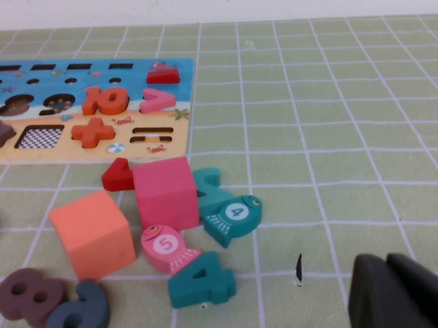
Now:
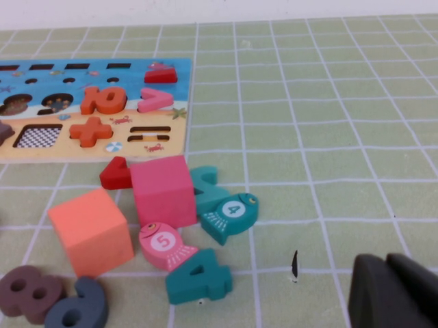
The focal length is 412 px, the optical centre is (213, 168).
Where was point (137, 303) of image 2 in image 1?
[140, 307]
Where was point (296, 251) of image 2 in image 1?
[300, 254]
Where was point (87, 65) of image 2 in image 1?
[89, 65]
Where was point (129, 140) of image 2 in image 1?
[131, 141]
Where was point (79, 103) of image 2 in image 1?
[81, 104]
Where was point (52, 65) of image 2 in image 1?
[54, 66]
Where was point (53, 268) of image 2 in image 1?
[55, 270]
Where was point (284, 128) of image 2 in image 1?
[287, 129]
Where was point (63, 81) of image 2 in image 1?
[65, 82]
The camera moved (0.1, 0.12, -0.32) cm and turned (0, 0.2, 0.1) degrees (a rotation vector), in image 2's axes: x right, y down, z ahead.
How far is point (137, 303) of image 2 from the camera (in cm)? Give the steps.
Match in image 1: (140, 307)
Lens distortion: small
With the camera's turn undone = (140, 307) rotated by (0, -0.2, -0.1) degrees = (139, 307)
Disparity in y = 307 - 303 = 4 px, too small to triangulate
Estimated depth ≈ 24.2 cm
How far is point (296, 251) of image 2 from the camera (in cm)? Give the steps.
Match in image 1: (300, 254)
Lens distortion: small
With the camera's turn undone = (300, 254) rotated by (0, -0.2, -0.1) degrees = (299, 254)
Disparity in x = 299 - 296 = 3 px, too small to triangulate
Estimated depth ≈ 27.0 cm
